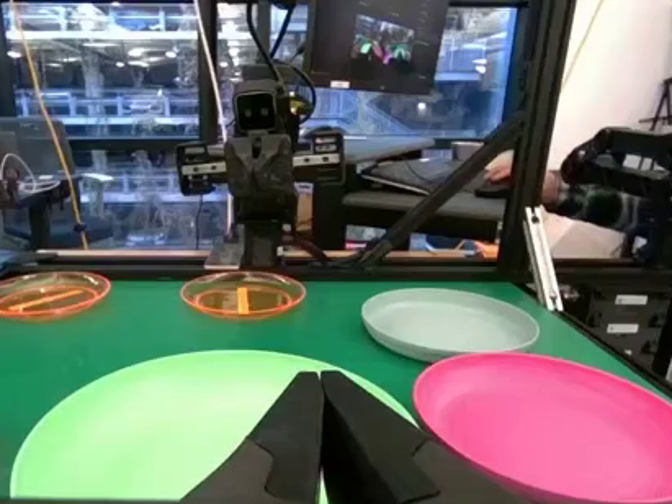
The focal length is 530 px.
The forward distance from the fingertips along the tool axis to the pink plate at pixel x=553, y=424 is 266 mm.
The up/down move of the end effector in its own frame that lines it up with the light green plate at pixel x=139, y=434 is 168 mm down.
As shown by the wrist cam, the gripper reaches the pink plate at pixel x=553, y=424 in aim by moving down.
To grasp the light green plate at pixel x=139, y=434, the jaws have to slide left.
